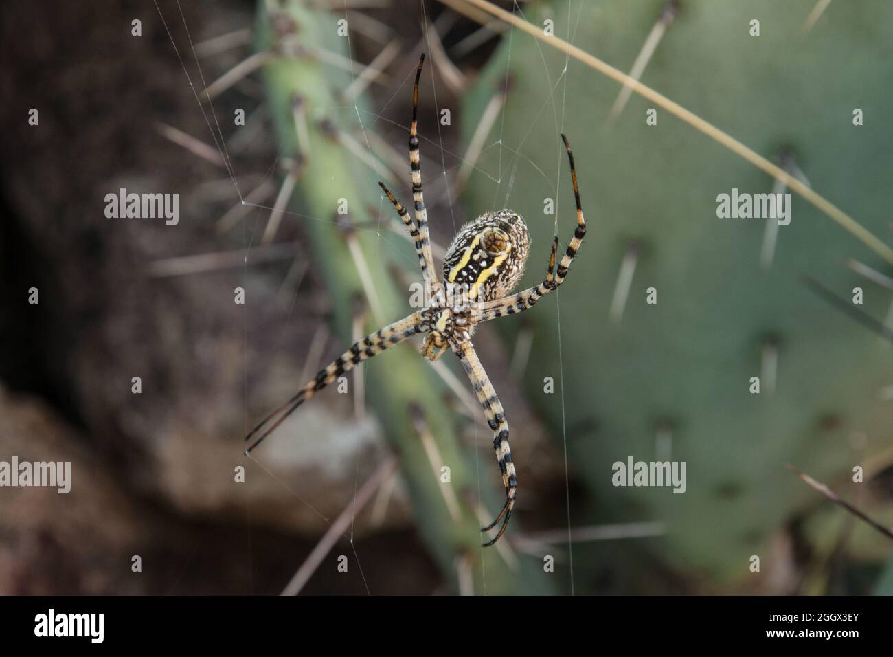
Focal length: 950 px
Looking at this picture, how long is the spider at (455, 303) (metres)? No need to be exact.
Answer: 0.07
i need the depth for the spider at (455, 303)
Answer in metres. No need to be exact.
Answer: 0.15
